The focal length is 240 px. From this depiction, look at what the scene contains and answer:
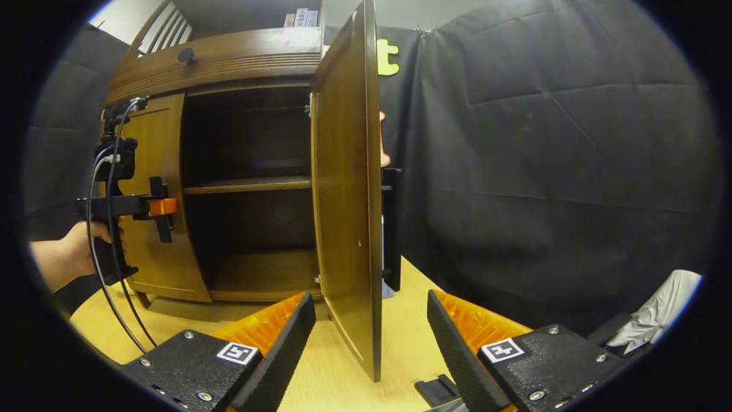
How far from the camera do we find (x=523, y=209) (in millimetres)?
766

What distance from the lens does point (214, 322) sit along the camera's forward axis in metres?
0.436

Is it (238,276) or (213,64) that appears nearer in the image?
(213,64)

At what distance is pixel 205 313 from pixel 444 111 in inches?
53.69

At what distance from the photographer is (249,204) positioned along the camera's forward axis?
0.752 meters

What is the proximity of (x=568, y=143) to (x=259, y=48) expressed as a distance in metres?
0.977

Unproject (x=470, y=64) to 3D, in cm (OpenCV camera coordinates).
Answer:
(53.0, -79.9, 91.4)

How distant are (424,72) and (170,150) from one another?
1.380 meters

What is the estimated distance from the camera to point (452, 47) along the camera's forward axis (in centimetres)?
99.8

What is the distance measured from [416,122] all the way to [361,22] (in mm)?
1213

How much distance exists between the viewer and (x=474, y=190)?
967 millimetres

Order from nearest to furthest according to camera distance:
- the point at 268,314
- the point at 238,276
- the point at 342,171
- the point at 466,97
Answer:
the point at 268,314 → the point at 342,171 → the point at 238,276 → the point at 466,97

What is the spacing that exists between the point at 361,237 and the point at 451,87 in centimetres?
118.9

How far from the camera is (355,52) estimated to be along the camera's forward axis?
0.175m

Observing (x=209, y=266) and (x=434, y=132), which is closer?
(x=209, y=266)

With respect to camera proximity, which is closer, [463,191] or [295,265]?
[295,265]

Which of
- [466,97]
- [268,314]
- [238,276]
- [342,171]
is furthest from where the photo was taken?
[466,97]

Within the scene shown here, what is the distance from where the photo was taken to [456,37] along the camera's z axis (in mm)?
965

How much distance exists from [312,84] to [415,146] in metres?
0.984

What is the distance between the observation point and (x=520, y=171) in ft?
2.528

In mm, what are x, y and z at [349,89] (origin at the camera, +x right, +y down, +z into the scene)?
(-16, -124, 200)

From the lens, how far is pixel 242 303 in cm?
53.7

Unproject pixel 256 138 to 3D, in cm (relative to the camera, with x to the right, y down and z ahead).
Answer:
(-35.6, -24.0, 68.1)
